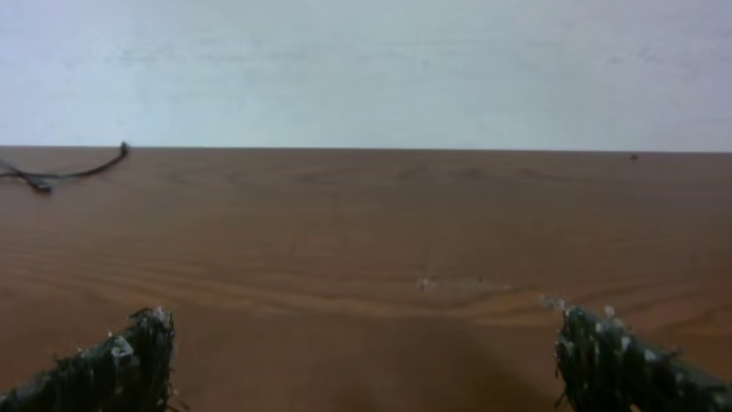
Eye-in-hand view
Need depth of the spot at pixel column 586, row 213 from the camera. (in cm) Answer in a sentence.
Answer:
The depth of the spot at pixel column 586, row 213 is 44.9cm.
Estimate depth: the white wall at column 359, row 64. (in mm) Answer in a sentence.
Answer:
The camera sees the white wall at column 359, row 64 at a depth of 532mm.
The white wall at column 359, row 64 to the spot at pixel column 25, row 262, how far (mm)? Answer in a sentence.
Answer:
The spot at pixel column 25, row 262 lies at a distance from the white wall at column 359, row 64 of about 445mm.
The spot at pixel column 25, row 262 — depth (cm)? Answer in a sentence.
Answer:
The estimated depth of the spot at pixel column 25, row 262 from the camera is 38.7cm.
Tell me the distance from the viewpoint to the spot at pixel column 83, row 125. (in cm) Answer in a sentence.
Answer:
The estimated depth of the spot at pixel column 83, row 125 from the camera is 63.4cm.
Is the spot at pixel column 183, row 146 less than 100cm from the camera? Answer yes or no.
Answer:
yes
